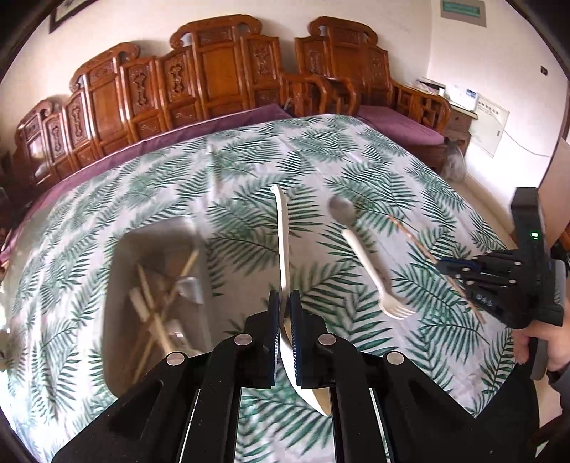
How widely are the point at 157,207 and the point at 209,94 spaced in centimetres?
98.4

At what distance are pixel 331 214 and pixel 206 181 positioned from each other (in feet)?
0.810

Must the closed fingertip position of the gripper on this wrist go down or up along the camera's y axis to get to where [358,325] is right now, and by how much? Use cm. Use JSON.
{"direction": "down", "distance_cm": 5.5}

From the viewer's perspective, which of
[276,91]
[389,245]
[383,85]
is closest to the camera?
[389,245]

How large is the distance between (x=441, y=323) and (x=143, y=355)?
1.166 ft

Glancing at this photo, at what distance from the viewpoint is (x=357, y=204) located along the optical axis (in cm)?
34.2

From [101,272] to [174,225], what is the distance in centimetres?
16.9

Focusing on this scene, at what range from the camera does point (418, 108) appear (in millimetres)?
1004

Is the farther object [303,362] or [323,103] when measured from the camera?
[323,103]

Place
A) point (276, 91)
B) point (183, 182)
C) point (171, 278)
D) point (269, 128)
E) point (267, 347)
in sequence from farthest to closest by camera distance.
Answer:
point (276, 91), point (269, 128), point (183, 182), point (171, 278), point (267, 347)

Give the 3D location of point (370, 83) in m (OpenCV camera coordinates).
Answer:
(0.591, -1.093, 1.127)

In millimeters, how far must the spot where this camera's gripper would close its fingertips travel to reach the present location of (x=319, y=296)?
119

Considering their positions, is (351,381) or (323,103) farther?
(323,103)

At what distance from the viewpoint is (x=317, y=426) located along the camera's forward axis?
0.148 m

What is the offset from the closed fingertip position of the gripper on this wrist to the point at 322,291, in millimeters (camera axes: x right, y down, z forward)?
(44, 21, 114)

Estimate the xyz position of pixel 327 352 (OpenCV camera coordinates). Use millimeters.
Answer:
(16, 42, 75)

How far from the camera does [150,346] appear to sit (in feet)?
0.638

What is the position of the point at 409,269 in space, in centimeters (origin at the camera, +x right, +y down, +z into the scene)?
(16.6, 3.6, 25.7)

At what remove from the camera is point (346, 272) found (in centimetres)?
25.9

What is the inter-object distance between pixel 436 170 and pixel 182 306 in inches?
55.07

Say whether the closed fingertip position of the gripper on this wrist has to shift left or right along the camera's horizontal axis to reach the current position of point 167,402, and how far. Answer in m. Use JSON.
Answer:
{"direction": "left", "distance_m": 0.036}

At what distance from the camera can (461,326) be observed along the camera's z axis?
196 millimetres

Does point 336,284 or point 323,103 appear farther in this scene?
point 323,103

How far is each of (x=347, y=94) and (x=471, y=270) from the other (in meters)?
0.870

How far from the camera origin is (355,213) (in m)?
0.328

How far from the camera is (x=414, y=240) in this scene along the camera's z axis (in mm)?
290

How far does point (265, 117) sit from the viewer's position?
955 mm
